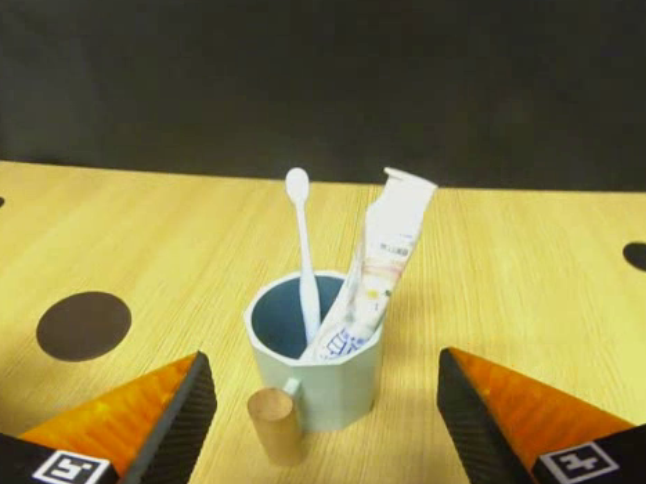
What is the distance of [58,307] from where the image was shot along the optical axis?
0.370 meters

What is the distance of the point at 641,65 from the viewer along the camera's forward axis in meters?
0.331

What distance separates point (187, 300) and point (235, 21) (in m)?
0.328

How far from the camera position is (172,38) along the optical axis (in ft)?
1.453

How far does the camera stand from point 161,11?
418 mm

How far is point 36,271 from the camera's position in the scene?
0.416m

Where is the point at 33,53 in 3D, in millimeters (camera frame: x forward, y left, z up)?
(509, 447, 305)

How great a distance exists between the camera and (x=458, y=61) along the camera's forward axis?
39.0 centimetres

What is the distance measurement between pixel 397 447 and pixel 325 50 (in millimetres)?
410

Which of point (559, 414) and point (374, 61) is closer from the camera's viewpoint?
point (559, 414)

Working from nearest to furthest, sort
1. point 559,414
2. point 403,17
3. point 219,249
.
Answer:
point 559,414 < point 403,17 < point 219,249

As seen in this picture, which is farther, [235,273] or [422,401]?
[235,273]

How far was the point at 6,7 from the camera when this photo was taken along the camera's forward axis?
456 mm

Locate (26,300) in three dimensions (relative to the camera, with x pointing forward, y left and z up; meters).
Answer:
(0.380, 0.301, -0.083)

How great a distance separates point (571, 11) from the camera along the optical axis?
31.5cm

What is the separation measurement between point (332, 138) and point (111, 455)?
0.461 m

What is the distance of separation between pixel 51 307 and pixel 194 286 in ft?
0.489

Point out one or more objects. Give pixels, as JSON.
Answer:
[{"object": "cup", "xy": [316, 357]}]
